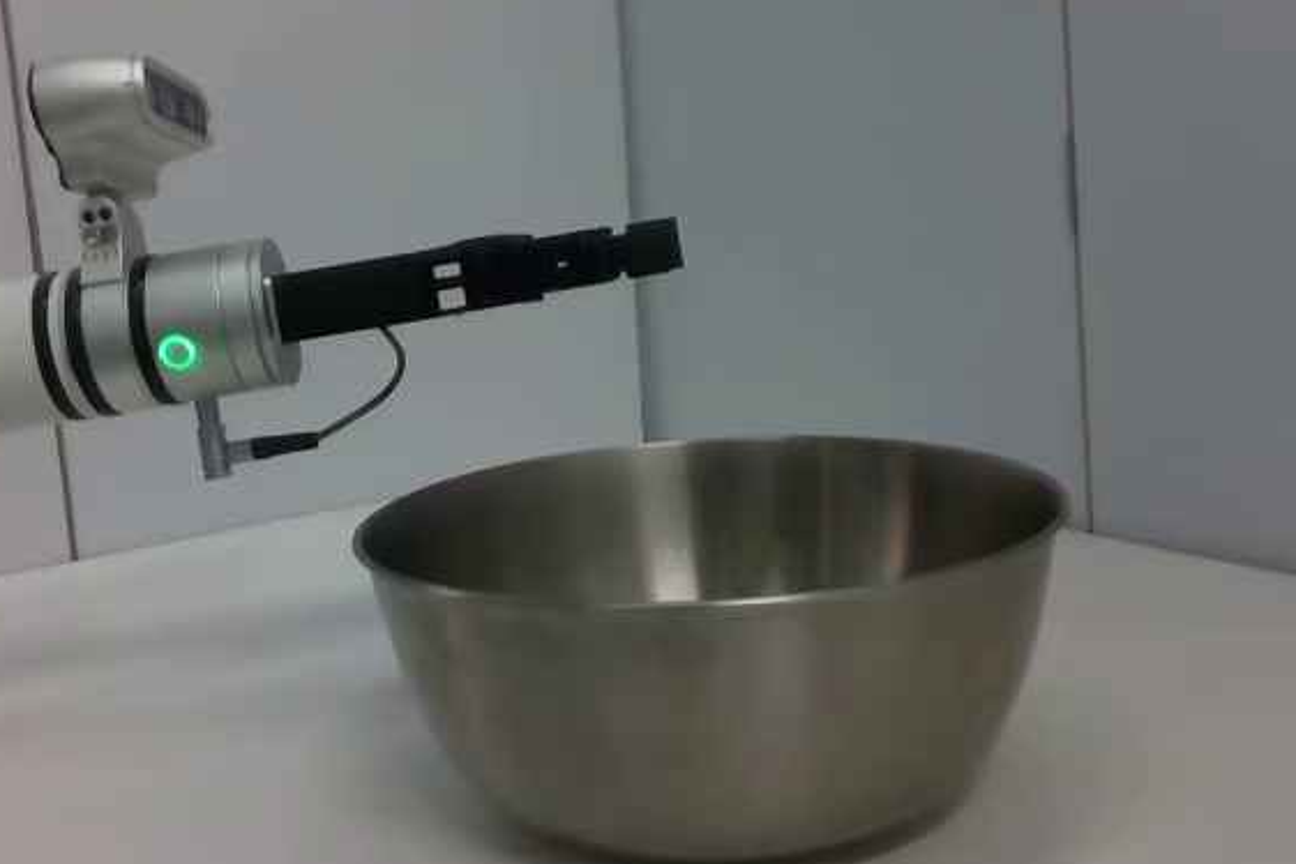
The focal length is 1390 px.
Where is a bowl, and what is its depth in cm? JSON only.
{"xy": [692, 650], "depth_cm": 34.8}
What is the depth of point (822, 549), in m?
0.52
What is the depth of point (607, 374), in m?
1.01
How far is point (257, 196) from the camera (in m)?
0.86
